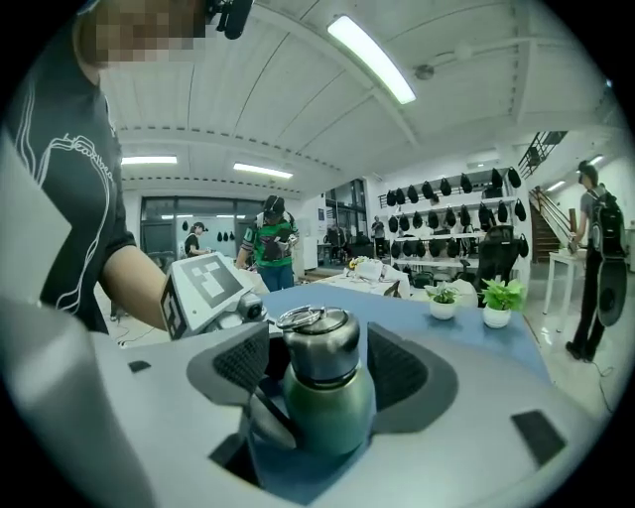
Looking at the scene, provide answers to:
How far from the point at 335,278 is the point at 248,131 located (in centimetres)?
256.1

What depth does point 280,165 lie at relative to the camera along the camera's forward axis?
10.219 feet

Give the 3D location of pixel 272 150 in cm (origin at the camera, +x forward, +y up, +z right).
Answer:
(240.2, 188.3, -81.4)

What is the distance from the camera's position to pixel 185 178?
2.78 m

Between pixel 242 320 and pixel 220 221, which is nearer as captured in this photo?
pixel 242 320

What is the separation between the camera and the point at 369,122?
6.114ft

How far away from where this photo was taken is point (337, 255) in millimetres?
5811

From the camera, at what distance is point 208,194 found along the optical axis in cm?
349.3

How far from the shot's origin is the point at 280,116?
5.552 ft

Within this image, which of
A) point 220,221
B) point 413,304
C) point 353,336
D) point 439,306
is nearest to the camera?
point 353,336

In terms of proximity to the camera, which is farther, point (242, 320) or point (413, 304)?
point (413, 304)

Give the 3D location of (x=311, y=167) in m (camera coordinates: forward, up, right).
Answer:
(3.023, 1.861, -0.118)

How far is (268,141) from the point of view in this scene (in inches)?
87.30

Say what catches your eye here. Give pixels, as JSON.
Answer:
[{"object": "lid", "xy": [320, 347]}]

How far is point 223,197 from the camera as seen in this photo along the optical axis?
3873 mm

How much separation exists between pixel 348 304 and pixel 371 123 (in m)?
2.75

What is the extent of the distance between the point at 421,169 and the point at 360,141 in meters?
5.26

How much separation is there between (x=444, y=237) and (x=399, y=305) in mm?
2035
